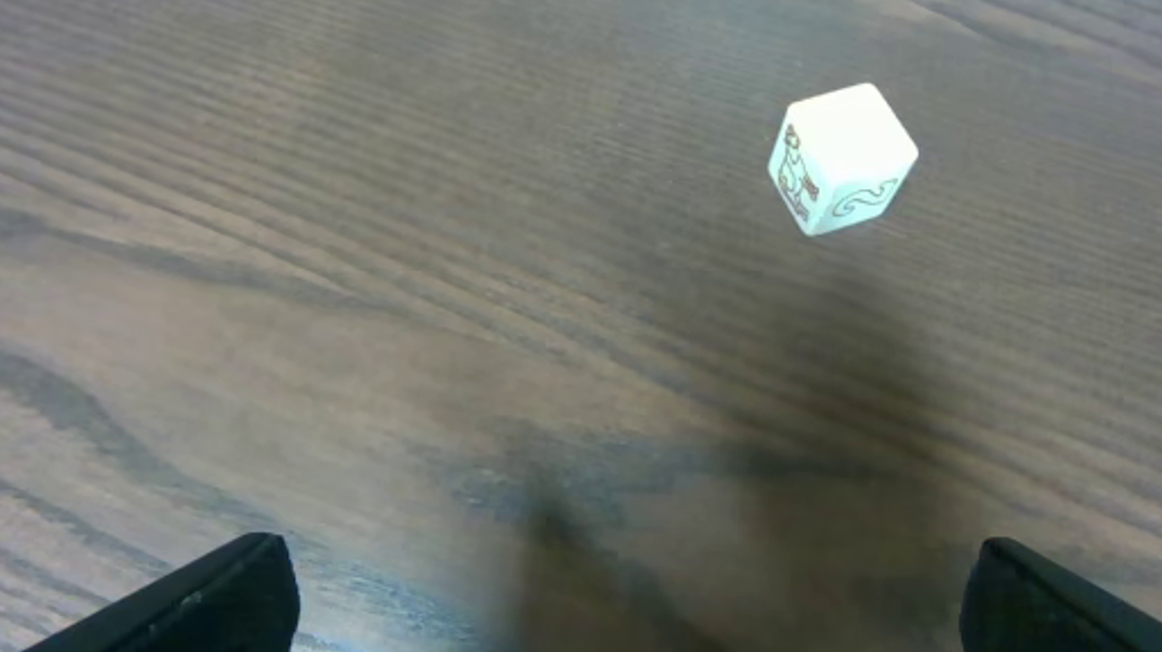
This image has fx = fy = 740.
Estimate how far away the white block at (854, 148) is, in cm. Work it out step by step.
True size ≈ 4.0 cm
Endpoints: (778, 190), (899, 124)
Size in pixels = √((899 - 778)² + (190 - 124)²) = 138 px
Depth = focal length · true size / size in pixels = 740 · 4.0 / 138 = 21.4 cm
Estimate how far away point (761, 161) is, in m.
0.242
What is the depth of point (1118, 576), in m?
0.189
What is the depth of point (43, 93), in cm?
23.9
